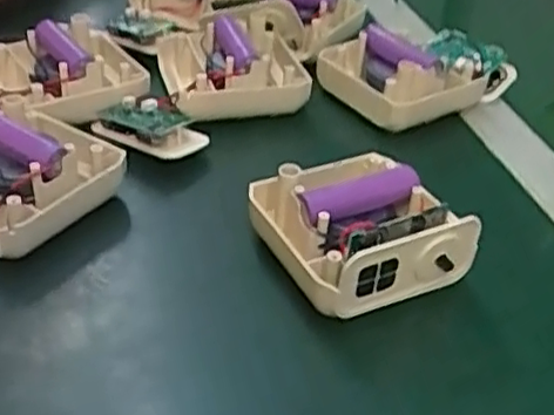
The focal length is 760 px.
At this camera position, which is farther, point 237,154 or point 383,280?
point 237,154

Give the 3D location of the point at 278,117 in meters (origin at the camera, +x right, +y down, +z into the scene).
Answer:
(0.001, -0.065, 0.553)

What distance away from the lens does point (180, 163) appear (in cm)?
47.2

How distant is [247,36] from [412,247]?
291mm

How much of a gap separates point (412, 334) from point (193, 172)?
0.18 meters

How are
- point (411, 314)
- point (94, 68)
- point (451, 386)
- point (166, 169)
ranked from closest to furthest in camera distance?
point (451, 386)
point (411, 314)
point (166, 169)
point (94, 68)

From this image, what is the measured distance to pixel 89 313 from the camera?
1.211ft

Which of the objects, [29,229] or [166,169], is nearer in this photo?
[29,229]

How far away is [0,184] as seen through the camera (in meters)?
0.40

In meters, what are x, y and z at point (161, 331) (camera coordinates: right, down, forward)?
(-0.056, 0.060, 0.367)

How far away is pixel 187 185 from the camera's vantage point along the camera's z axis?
468mm

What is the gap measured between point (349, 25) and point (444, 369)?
372mm

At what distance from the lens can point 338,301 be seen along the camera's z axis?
36.1 cm

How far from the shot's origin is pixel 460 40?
621mm

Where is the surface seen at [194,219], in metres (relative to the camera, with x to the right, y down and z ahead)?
(-0.049, 0.007, 0.446)

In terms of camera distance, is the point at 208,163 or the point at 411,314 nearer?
the point at 411,314

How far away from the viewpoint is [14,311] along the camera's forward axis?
36.5 centimetres

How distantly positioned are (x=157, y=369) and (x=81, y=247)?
9.7 centimetres

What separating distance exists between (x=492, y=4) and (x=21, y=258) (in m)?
1.40

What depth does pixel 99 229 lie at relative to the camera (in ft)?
1.40

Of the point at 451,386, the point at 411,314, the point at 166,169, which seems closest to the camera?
the point at 451,386

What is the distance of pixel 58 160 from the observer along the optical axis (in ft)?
1.33

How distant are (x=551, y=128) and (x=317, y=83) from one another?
20.1cm
